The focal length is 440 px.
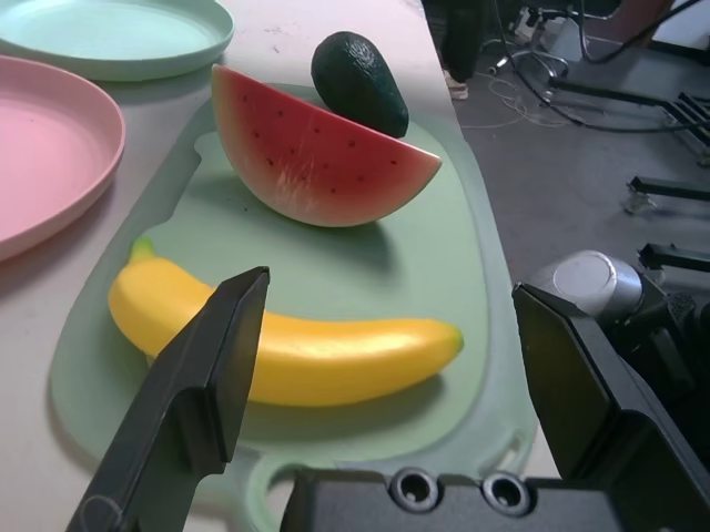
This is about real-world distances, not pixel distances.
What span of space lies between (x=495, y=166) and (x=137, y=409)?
1995mm

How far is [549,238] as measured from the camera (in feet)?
5.21

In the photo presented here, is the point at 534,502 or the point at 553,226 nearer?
the point at 534,502

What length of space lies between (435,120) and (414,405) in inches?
11.22

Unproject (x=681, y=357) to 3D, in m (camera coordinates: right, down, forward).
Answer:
(0.301, 0.082, 0.400)

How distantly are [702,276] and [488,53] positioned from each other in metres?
1.96

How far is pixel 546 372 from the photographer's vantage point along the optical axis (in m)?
0.10

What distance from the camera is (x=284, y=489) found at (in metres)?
0.17

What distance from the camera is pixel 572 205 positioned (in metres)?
1.75

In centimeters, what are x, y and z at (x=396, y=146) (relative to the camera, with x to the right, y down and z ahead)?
(2.1, -6.3, 22.5)

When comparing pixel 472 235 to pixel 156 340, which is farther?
pixel 472 235

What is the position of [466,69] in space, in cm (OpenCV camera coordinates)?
(59.6, -106.6, 232.8)

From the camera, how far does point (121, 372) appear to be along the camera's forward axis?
0.624ft

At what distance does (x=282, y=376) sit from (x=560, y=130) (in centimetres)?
241.9

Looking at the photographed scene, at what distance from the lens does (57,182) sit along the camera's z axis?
0.25 m

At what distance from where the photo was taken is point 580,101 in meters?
2.50

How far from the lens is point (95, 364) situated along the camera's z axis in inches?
7.50

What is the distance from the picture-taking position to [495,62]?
2776 mm

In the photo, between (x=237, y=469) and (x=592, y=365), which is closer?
(x=592, y=365)

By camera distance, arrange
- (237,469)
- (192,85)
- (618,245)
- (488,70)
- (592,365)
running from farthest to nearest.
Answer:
(488,70) → (618,245) → (192,85) → (237,469) → (592,365)

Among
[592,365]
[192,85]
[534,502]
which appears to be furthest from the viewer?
[192,85]

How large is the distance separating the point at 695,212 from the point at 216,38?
2.08 metres

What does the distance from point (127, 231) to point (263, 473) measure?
156mm
